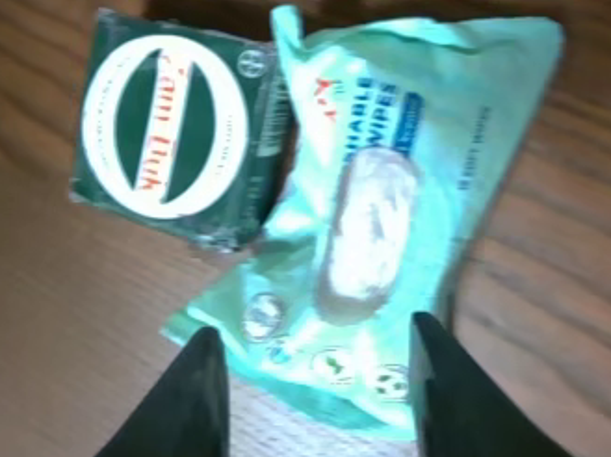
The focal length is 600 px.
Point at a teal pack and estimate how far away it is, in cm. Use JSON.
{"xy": [415, 90], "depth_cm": 15.1}
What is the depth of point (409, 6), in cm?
18.1
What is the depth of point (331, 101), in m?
0.157
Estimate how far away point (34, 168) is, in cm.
23.2
